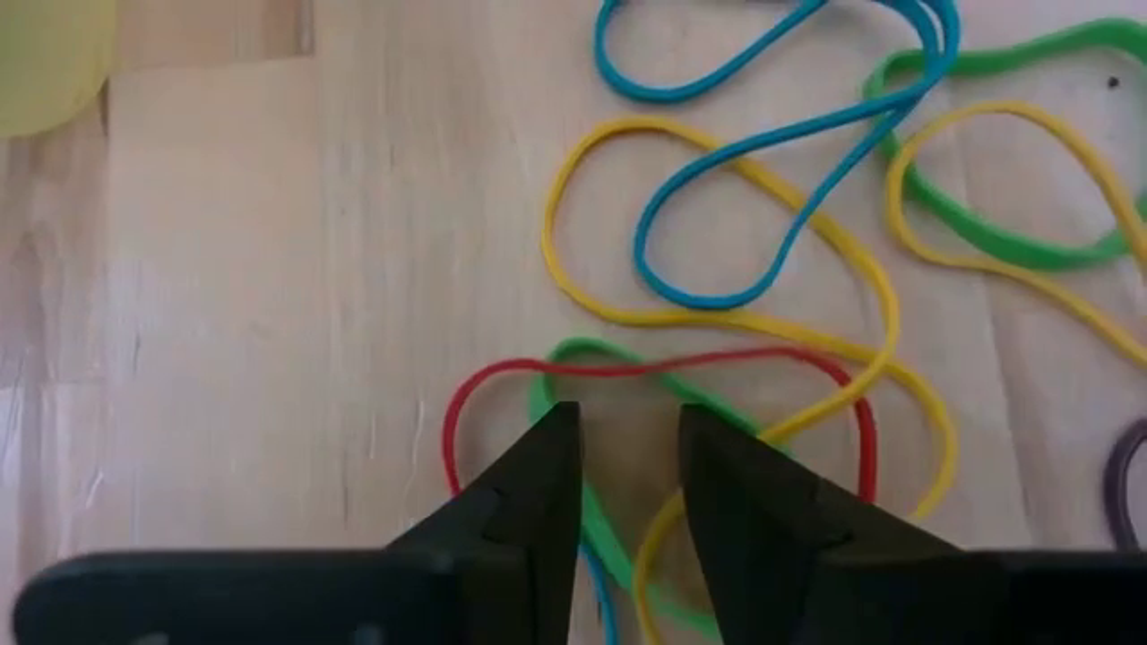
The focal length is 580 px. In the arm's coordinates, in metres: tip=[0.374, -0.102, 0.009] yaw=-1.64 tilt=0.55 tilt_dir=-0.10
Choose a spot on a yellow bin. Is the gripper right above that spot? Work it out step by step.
Yellow bin: pixel (58, 33)
Where the gripper would land: (632, 428)
Offset right in the picture ≈ -0.107 m
Offset up in the picture ≈ 0.073 m
Picture right, in the arm's axes = (cos(yaw), sin(yaw)) = (cos(-1.64), sin(-1.64)) = (-0.069, -0.998)
Picture up, in the arm's axes = (-sin(yaw), cos(yaw)) = (0.998, -0.069)
Move = offset right × picture right + offset up × picture up = -0.107 × (-0.069, -0.998) + 0.073 × (0.998, -0.069) = (0.080, 0.102) m
Target = tip + move = (0.374, -0.102) + (0.080, 0.102) = (0.454, 0.000) m
Distance to move = √(0.080² + 0.102²) = 0.130 m
Lined up (within 0.02 m)? 0.130 ≥ 0.02, so no
